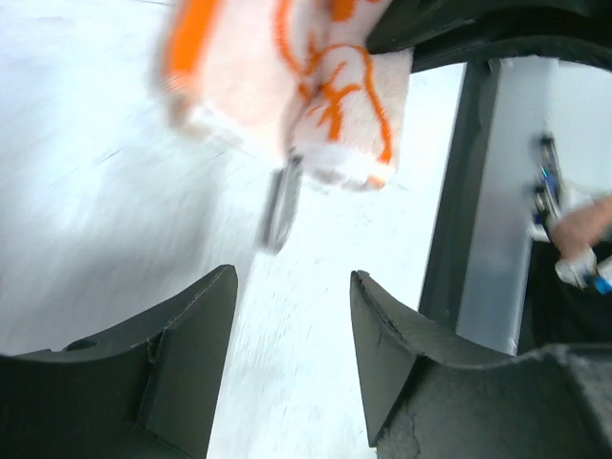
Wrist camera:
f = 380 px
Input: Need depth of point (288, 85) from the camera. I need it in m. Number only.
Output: 0.201
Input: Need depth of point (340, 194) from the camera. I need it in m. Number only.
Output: 0.266
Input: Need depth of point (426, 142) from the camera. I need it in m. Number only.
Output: 0.373
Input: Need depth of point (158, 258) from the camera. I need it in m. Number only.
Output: 0.163
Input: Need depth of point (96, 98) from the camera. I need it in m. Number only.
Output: 0.139
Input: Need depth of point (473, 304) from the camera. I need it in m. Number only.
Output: 0.546
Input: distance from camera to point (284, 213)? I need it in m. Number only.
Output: 0.222
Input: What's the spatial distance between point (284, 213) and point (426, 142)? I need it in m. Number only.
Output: 0.215
